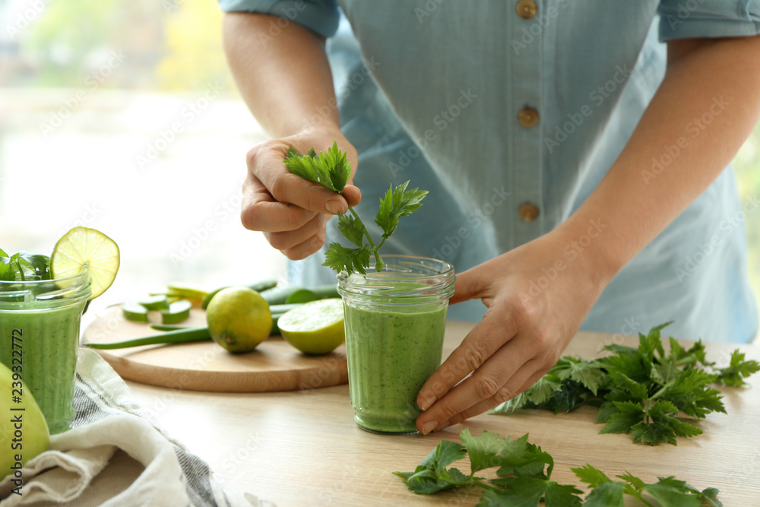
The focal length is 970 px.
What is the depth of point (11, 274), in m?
0.610
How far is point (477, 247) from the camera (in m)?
0.943
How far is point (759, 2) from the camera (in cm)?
75.5
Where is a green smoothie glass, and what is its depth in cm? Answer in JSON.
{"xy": [394, 337], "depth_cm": 65.1}
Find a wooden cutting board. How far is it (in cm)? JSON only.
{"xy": [212, 361], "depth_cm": 78.1}
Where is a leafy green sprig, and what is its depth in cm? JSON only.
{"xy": [351, 222], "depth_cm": 64.4}
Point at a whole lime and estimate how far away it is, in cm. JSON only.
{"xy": [239, 318], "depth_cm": 79.1}
